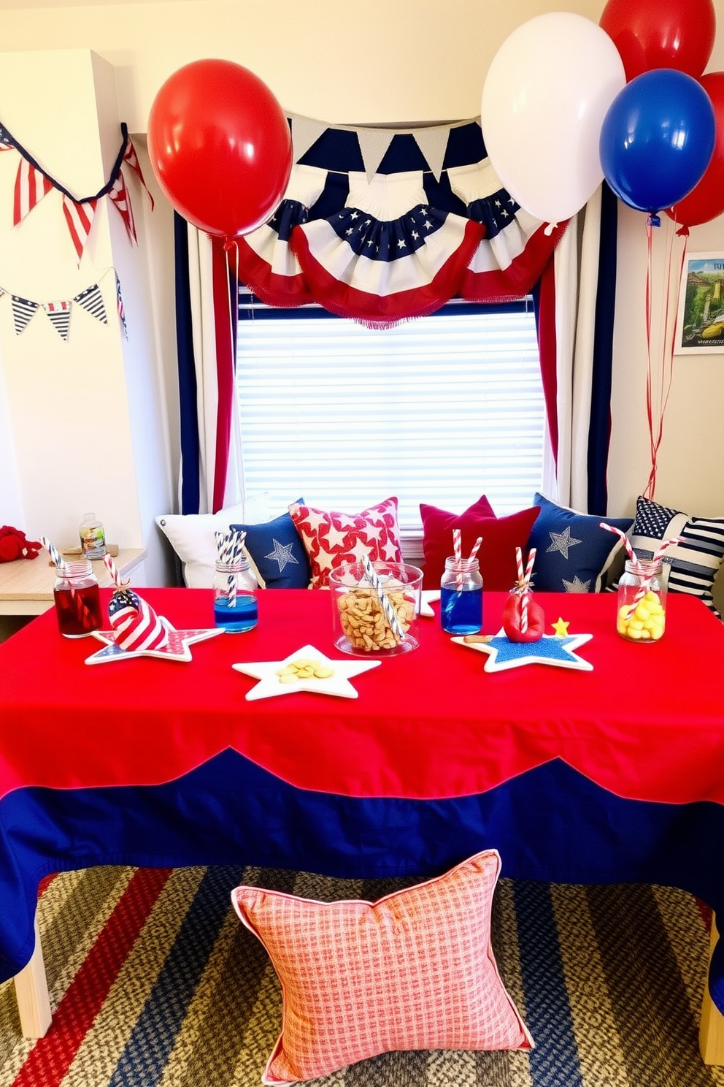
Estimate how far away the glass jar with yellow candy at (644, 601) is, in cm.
157.7
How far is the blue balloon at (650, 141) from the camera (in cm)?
168.0
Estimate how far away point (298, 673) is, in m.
1.434
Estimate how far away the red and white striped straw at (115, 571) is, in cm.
154.8
